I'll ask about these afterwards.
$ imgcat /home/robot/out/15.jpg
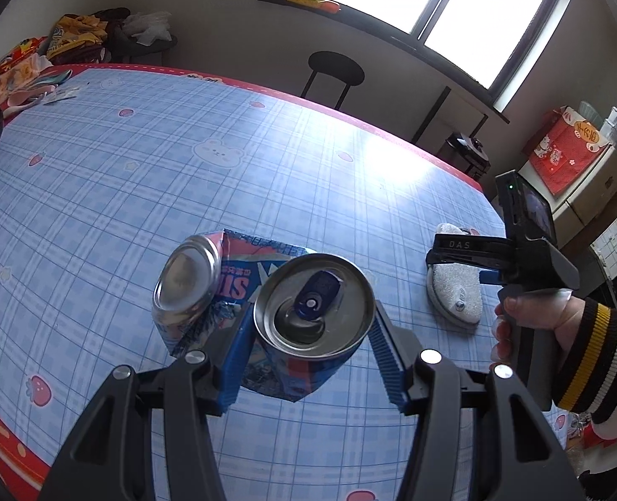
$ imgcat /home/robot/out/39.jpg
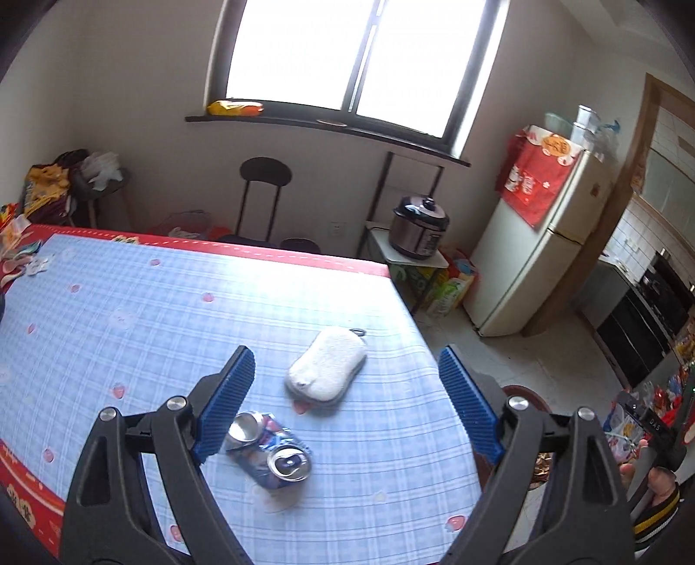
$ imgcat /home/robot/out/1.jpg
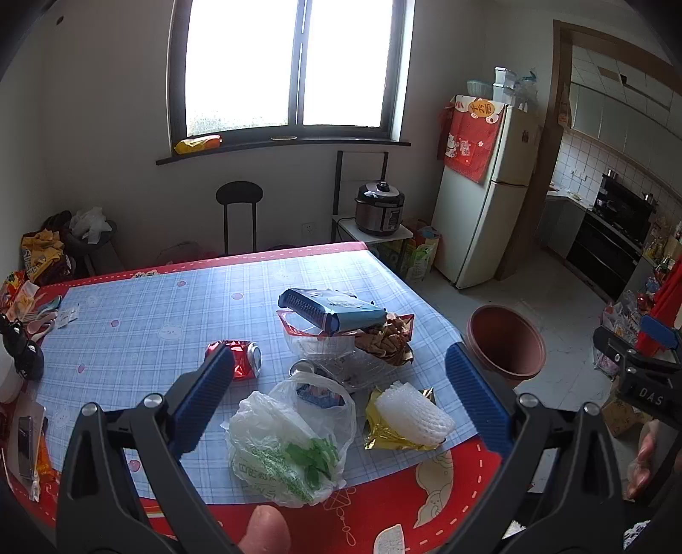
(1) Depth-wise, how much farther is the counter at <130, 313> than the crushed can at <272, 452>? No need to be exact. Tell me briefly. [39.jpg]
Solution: By about 11 centimetres.
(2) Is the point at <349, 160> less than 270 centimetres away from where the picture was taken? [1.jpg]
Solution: yes
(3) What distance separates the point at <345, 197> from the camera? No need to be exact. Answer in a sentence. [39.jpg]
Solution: It's roughly 145 centimetres from the lens.
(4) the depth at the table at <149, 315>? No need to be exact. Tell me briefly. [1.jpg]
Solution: Around 52 centimetres.
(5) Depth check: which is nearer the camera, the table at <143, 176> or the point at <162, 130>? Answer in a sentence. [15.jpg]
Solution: That would be the table at <143, 176>.
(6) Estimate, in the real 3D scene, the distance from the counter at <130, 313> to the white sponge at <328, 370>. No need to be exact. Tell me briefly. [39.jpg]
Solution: Just about 39 centimetres.
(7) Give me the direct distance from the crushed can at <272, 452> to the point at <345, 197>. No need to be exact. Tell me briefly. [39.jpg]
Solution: Roughly 136 centimetres.
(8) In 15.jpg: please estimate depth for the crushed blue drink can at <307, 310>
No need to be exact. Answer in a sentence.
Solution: That's 11 centimetres.
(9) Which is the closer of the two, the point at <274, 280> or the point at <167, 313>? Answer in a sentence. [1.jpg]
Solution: I'd say the point at <167, 313>.
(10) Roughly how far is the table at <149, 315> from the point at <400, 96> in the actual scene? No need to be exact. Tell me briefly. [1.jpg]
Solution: About 184 centimetres, straight-line.
